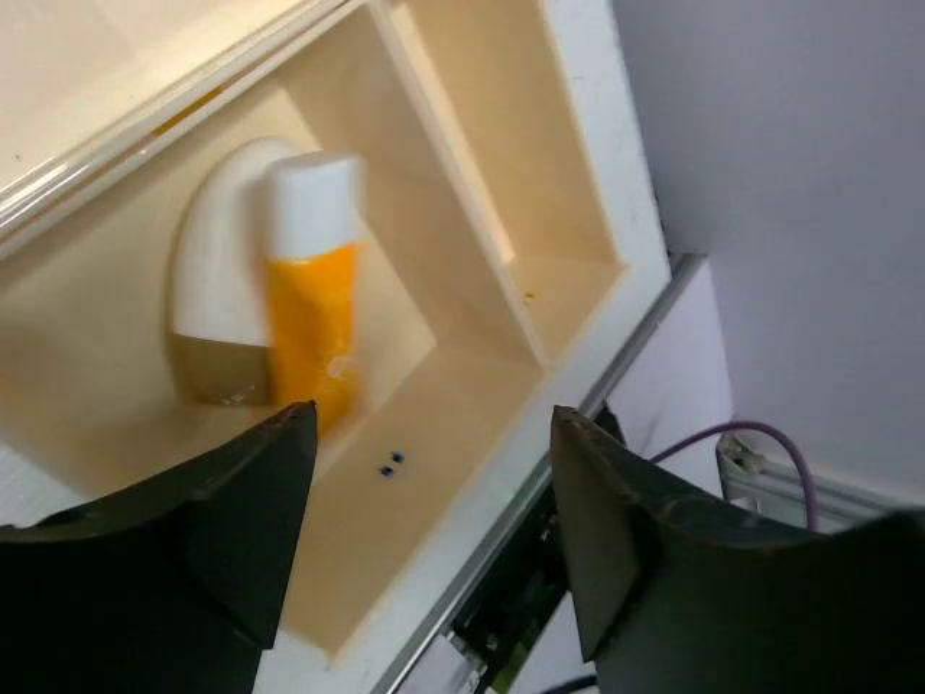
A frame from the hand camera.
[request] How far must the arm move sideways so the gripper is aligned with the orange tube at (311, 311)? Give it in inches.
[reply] left by 1.6 inches
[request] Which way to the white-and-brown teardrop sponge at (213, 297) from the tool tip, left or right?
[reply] left
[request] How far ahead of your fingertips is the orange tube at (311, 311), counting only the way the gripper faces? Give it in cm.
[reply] 4.6 centimeters
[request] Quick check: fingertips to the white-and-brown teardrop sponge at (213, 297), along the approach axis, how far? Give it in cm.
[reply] 5.3 centimeters
